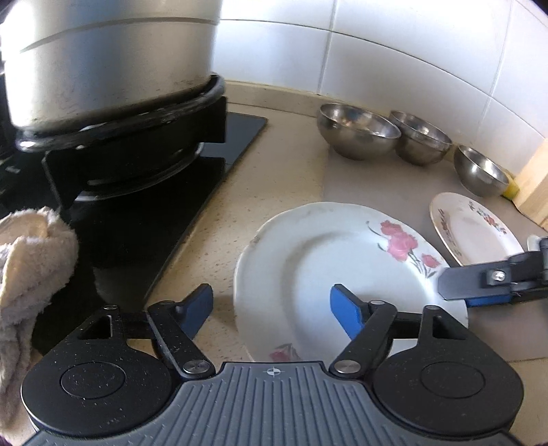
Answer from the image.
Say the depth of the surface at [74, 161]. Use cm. I'd say 15.8 cm.
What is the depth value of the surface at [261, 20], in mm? 327 mm or so.
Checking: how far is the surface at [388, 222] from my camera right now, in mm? 217 mm, roughly.
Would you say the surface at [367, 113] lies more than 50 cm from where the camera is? No
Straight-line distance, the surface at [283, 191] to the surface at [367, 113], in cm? I'd say 20.1 cm.
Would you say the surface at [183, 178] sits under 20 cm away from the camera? No
